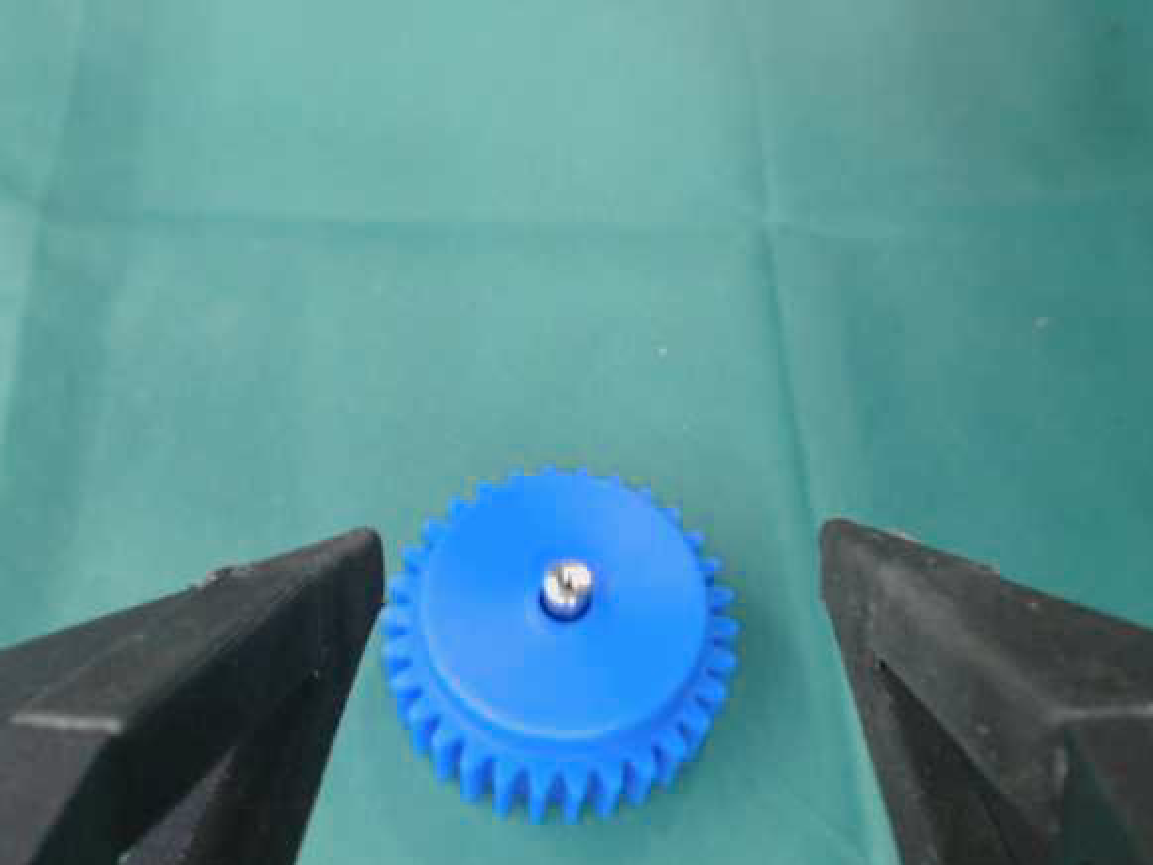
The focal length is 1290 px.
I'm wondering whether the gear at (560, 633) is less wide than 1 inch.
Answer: no
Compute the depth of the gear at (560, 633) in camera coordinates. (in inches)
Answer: The gear at (560, 633) sits about 12.3 inches away.
